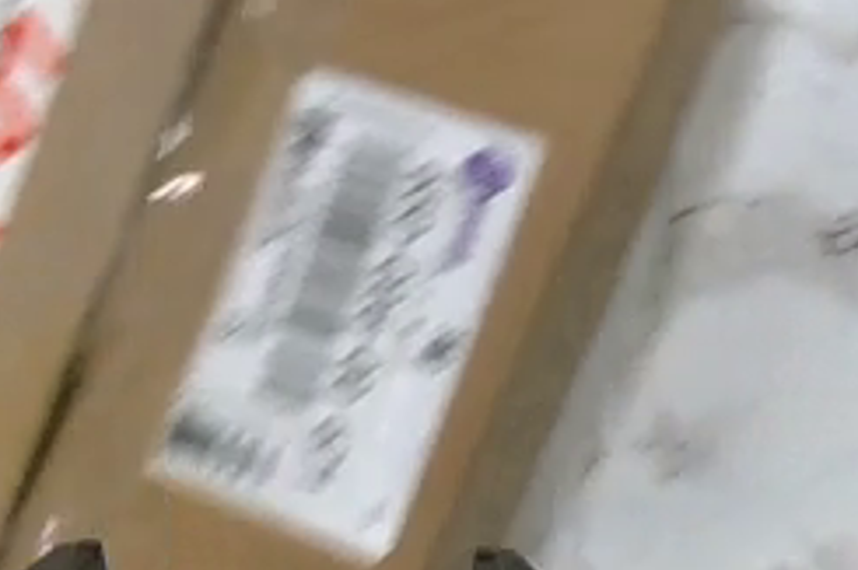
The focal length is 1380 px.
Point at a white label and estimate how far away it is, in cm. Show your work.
Location: (313, 403)
Endpoints: (269, 517), (427, 102)
Apparent span = √((427 − 269)² + (517 − 102)²) = 444 px
True span ≈ 7.6 cm
Distance = focal length × true span ÷ apparent span = 1380 × 7.6 ÷ 444 = 23.6 cm
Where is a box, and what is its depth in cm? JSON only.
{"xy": [358, 285], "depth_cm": 23.5}
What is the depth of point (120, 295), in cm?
24.6
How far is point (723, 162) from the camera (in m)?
0.31
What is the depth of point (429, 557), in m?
0.23
